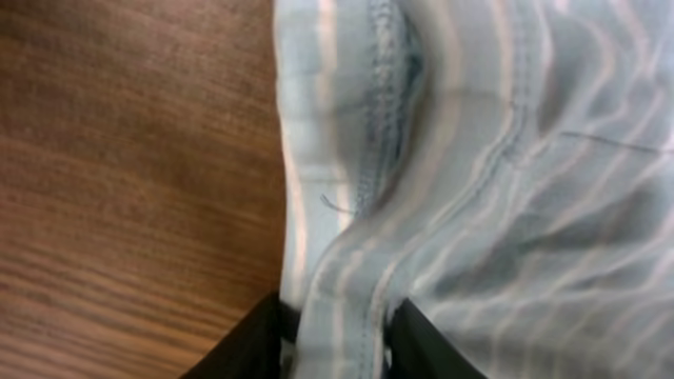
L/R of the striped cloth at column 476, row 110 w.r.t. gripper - right
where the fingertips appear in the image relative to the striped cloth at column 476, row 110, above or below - below
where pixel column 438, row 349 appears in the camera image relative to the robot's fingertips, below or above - below
